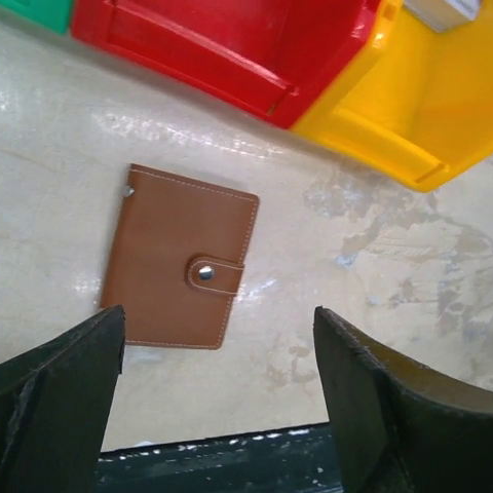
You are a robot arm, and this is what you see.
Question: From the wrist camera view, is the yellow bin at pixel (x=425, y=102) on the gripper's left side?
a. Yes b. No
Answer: b.

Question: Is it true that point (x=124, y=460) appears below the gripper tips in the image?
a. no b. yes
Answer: b.

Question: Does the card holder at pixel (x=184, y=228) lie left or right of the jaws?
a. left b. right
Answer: a.

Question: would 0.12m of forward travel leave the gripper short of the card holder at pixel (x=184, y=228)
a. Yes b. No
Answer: b.

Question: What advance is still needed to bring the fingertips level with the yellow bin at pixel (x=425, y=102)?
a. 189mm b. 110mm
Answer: a.

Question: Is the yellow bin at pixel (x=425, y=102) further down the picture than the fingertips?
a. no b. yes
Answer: a.

